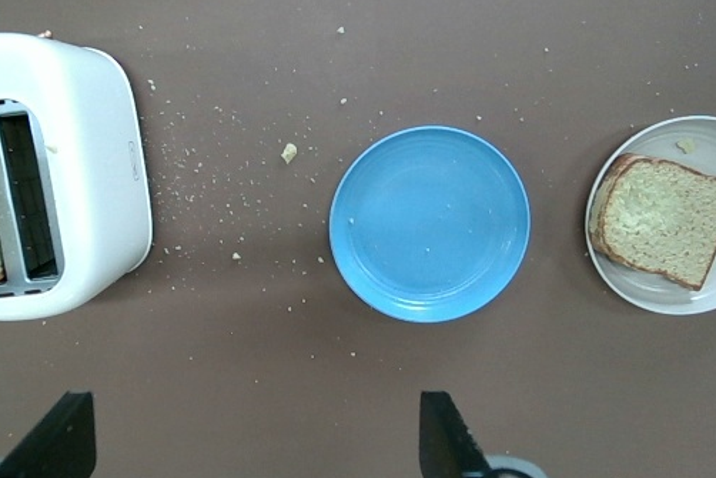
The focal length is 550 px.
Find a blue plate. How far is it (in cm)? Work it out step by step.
Pixel: (430, 210)
Opposite edges: (358, 296), (499, 154)
Apparent span = sqrt((499 - 358)^2 + (296 - 154)^2) = 200 px
Actual span ≈ 19.6 cm
Distance from the camera = focal length * actual span / apparent span = 550 * 19.6 / 200 = 53.9 cm
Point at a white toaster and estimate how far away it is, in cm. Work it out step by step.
Pixel: (47, 103)
Opposite edges: (6, 33), (56, 312)
Apparent span = sqrt((56 - 6)^2 + (312 - 33)^2) = 283 px
Actual span ≈ 21.3 cm
Distance from the camera = focal length * actual span / apparent span = 550 * 21.3 / 283 = 41.4 cm
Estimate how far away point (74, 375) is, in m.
0.606
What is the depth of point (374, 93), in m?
0.553
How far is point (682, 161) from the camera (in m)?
0.548
